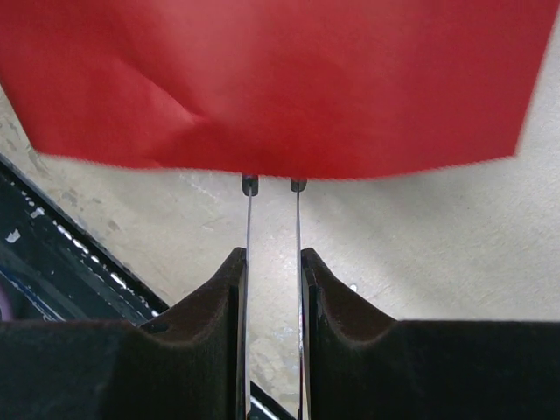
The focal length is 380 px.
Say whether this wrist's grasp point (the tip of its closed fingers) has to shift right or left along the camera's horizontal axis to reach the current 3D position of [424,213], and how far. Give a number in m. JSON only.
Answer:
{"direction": "right", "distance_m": 0.082}

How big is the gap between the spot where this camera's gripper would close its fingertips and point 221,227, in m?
0.094

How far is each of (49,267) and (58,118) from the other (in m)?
0.160

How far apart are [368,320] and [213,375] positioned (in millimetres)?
34

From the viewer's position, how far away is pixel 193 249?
243 millimetres

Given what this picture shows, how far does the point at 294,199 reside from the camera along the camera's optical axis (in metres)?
0.223

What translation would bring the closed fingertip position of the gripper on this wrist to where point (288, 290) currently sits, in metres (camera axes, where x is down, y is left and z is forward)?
(0.033, -0.007, 0.086)

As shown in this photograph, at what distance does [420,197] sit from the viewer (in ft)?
0.681

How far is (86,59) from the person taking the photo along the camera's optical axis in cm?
13.3

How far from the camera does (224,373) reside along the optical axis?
7.1 cm

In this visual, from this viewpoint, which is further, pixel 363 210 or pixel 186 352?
pixel 363 210

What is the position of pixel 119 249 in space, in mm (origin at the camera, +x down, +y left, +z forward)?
(27, 109, 255)

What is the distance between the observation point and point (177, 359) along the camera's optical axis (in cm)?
4.6

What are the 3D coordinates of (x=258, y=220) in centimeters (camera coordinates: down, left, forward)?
(0.6, 1.3, 23.0)

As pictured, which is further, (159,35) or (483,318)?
(483,318)

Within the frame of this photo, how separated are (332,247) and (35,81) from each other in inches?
6.49

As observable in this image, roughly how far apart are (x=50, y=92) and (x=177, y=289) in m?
0.147

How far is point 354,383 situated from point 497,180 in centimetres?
18.3

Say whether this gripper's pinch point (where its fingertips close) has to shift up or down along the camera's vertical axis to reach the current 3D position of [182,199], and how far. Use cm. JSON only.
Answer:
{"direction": "up", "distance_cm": 2.4}

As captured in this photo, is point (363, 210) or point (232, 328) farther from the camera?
point (363, 210)

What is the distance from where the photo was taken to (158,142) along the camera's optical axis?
133 mm

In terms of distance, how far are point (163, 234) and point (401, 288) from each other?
15.2cm

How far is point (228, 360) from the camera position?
77mm

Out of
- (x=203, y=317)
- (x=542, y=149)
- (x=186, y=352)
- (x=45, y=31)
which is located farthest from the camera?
(x=542, y=149)

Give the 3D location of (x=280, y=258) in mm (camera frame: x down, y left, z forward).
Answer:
(30, 0, 232)

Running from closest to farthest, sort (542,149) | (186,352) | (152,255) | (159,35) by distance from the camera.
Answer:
1. (186,352)
2. (159,35)
3. (542,149)
4. (152,255)

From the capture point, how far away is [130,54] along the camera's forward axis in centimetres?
12.2
